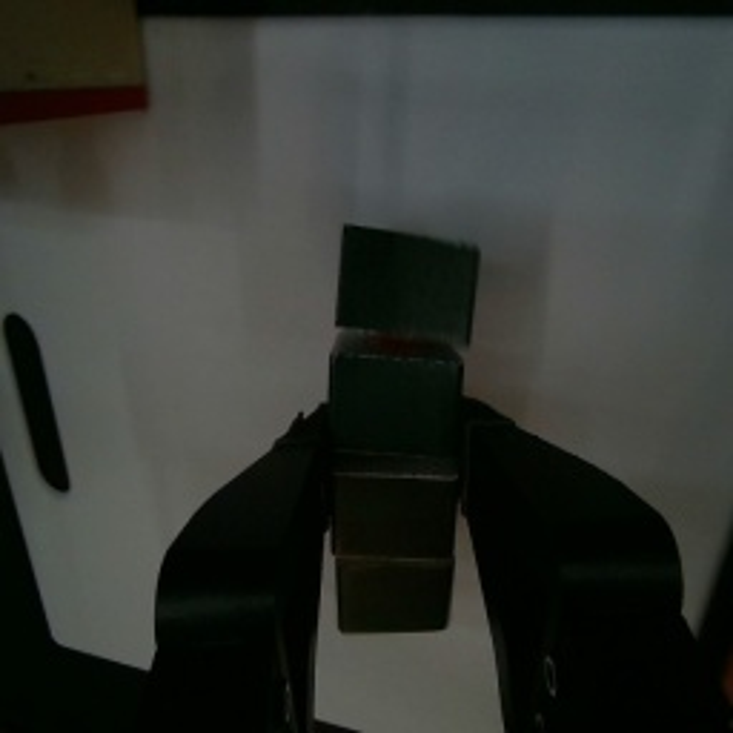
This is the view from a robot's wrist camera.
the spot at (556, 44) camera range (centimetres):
14.0
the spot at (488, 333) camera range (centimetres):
17.4
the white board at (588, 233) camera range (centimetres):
15.5
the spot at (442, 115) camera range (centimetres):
15.5
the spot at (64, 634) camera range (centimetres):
31.6
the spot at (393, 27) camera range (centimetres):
15.0
